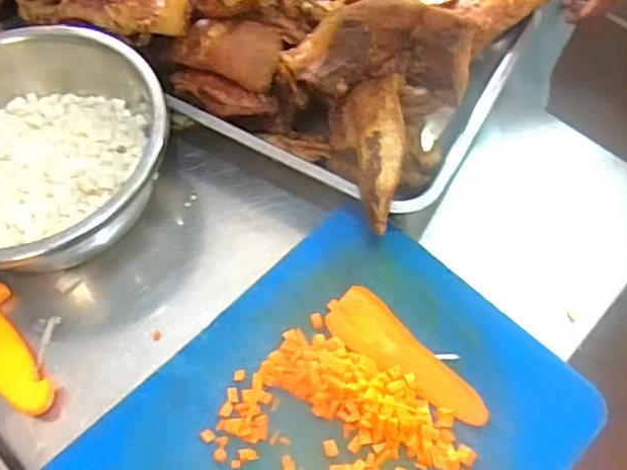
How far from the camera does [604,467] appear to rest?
1.22 metres

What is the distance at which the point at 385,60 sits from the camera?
0.56m

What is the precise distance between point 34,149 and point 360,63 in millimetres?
323

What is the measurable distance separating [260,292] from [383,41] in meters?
0.25

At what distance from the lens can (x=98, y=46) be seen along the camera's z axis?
584mm

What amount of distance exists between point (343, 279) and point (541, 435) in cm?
20.9

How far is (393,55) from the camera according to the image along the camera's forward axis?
55.5 cm

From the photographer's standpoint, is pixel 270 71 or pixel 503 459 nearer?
pixel 503 459

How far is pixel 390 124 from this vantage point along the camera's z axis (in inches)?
20.45

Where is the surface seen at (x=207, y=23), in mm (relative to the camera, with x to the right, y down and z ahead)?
(-103, -204, 588)

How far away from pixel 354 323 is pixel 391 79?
220mm

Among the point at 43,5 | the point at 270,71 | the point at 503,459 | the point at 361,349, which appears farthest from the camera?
the point at 43,5

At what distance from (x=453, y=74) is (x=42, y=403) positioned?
1.527ft

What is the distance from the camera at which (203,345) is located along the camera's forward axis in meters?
0.53

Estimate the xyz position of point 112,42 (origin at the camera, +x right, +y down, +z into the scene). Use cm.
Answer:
(-19.0, -18.3, 57.9)

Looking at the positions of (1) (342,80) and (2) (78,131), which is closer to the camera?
(1) (342,80)

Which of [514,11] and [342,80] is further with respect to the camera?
[514,11]

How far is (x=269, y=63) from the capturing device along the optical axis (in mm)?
581

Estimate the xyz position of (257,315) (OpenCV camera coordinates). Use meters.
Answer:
(-0.050, 0.072, 0.542)

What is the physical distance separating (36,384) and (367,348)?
285 millimetres

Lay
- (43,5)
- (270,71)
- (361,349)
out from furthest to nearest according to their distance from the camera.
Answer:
(43,5) > (270,71) > (361,349)

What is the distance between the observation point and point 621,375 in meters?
1.26

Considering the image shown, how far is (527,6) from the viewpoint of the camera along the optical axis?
2.052 ft
